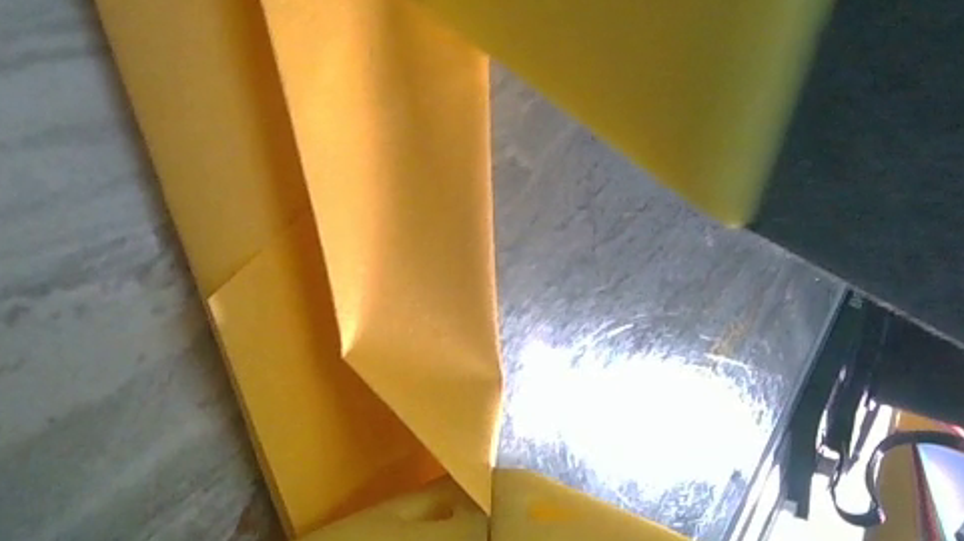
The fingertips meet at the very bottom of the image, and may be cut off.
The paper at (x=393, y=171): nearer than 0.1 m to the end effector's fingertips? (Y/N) Y.
